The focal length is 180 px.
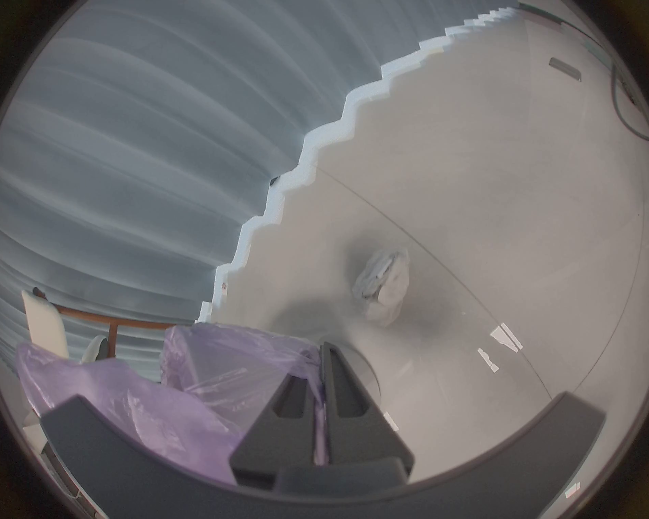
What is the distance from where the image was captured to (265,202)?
0.543 metres

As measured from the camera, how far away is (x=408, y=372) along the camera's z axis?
0.727ft

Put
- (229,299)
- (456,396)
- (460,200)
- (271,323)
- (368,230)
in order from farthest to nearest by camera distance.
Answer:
(229,299) → (271,323) → (368,230) → (460,200) → (456,396)

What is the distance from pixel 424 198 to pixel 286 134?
0.422 m

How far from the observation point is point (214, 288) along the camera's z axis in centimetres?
66.5

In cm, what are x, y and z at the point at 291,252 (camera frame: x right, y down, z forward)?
(-7.9, -1.6, 42.0)

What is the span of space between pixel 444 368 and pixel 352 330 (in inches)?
6.25

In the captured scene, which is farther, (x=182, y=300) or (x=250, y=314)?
(x=182, y=300)

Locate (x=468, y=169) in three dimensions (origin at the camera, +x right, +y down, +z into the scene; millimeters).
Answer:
(248, -154, 229)

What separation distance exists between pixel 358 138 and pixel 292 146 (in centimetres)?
20.4

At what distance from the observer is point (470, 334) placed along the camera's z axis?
188 mm

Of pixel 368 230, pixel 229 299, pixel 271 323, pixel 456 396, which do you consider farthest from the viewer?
pixel 229 299

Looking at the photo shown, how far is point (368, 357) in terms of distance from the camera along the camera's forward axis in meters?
0.263

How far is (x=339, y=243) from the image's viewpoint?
35.0 cm

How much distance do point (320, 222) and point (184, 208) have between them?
0.440 meters

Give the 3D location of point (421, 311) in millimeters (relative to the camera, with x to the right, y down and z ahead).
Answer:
(145, 77, 238)

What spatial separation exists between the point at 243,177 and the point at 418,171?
46.8cm

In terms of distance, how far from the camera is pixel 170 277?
1.711ft

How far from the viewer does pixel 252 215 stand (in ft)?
1.826

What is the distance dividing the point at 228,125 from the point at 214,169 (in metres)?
0.125

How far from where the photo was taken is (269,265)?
18.06 inches

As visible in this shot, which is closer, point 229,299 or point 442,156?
point 442,156

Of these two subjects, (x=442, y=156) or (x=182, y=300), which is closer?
(x=442, y=156)
